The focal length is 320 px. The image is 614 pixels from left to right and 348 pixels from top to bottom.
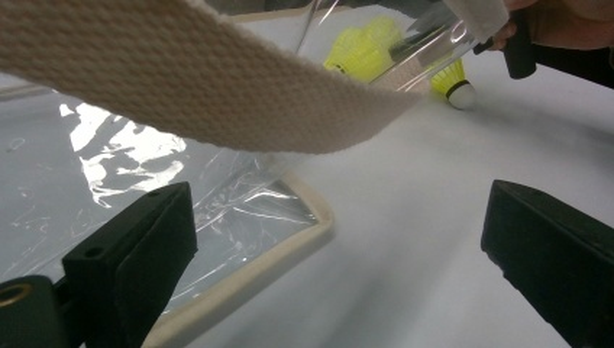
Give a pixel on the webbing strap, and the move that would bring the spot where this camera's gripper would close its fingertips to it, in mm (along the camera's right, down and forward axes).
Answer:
[180, 80], offset (-30, -22, -63)

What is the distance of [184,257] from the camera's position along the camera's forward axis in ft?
0.275

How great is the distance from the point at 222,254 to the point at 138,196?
6.7 cm

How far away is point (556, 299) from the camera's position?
6.8 centimetres

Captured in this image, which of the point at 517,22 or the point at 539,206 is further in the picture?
the point at 517,22

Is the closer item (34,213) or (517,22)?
(34,213)

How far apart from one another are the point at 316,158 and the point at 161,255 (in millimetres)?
174

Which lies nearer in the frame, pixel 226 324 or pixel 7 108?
pixel 226 324

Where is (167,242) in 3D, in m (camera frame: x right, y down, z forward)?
(-0.033, 0.016, 0.074)

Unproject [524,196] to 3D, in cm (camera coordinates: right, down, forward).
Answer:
(5.5, 0.6, 7.8)

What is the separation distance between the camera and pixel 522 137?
312 millimetres

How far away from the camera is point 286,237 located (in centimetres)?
17.5

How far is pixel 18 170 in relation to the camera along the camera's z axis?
18.7 centimetres

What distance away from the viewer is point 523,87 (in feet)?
1.362

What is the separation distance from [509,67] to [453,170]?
0.581ft

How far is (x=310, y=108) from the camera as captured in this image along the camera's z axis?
63 mm

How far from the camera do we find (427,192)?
0.748 ft

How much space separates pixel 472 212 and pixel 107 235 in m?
0.222
